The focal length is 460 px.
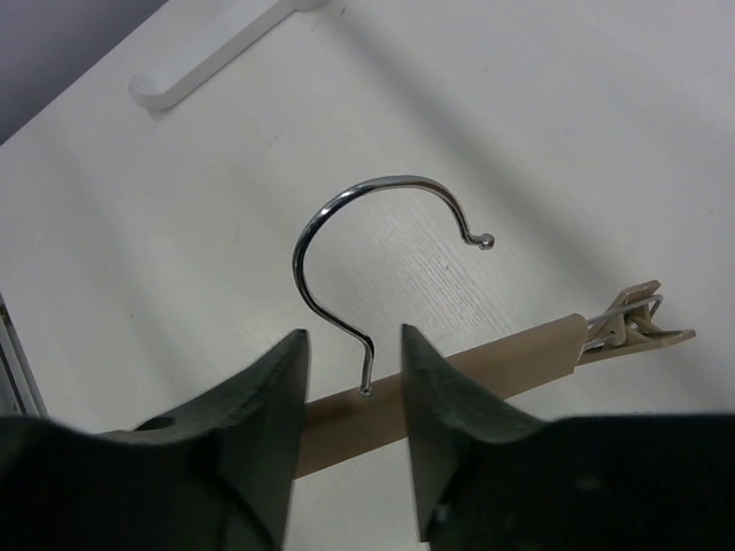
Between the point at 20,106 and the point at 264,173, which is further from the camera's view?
the point at 20,106

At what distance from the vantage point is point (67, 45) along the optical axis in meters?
0.460

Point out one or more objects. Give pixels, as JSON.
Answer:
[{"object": "hanger", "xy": [505, 352]}]

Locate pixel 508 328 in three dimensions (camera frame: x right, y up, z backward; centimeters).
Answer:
(9.1, -3.3, -29.7)

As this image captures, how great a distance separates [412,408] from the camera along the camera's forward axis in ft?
0.348

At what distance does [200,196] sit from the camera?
1.253 ft

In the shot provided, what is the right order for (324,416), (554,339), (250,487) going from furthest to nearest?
(554,339) > (324,416) > (250,487)

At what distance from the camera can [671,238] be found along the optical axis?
0.930 ft

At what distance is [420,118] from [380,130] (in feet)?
0.105

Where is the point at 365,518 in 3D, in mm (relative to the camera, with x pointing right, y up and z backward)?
(-3, -156, -294)

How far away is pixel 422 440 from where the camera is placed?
3.54 inches

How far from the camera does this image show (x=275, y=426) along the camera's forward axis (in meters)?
0.094

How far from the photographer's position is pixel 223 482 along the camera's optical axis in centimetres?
6.3

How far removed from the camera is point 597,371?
27.8cm

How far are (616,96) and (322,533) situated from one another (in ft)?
1.173

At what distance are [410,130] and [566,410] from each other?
22.4 cm

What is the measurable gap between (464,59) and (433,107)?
0.045 metres

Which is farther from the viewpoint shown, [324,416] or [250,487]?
[324,416]
